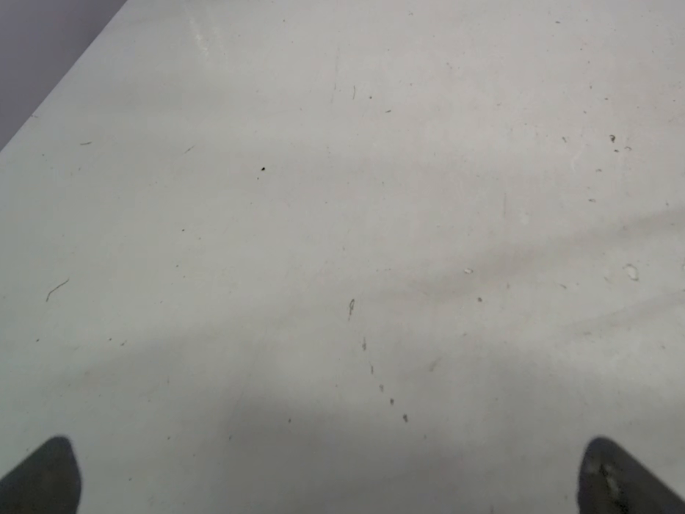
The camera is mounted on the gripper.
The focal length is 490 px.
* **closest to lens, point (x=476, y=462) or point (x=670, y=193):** point (x=476, y=462)
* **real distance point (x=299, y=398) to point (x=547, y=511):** 7.5 cm
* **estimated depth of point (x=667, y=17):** 24.3 cm
